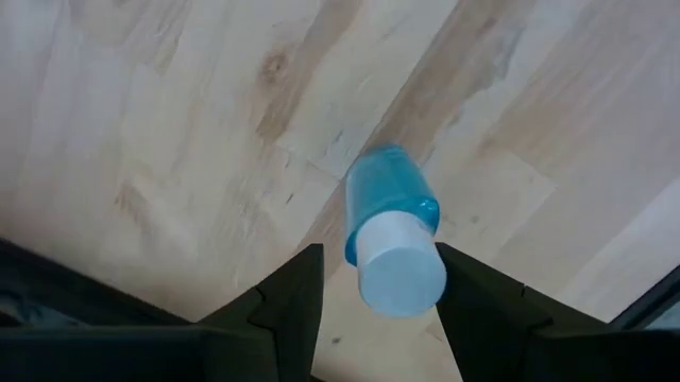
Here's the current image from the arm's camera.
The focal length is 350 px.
- L/R offset from the jaws to the blue bottle located at (392,232) (mm; count right as positive): 4
- the blue bottle located at (392,232) vertical displacement from end effector boresight, wrist camera (mm; count down as positive): -13
- distance from camera to the blue bottle located at (392,232) (mm): 94
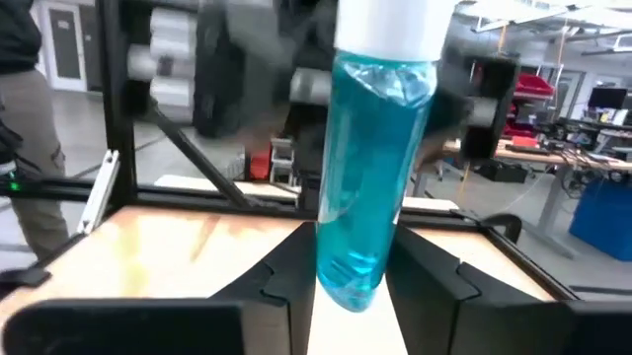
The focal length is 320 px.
- L/R offset from the jaws to the white cap located at (393,27) (mm; count right as positive): 4
- the white cap located at (393,27) vertical displacement from end effector boresight, wrist camera (mm; count down as positive): -61
- distance from camera to the white cap located at (393,27) (mm): 58
